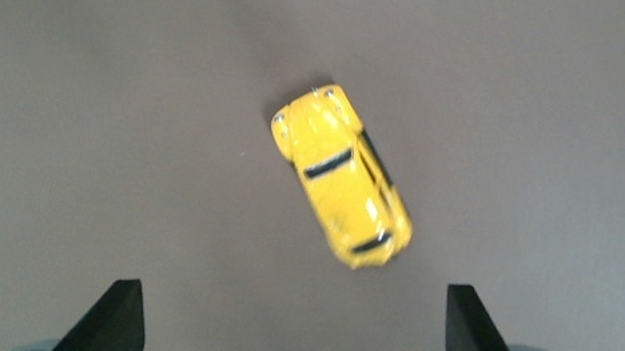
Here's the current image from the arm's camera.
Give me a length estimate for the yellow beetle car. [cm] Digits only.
10.4
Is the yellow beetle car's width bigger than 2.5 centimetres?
Yep.
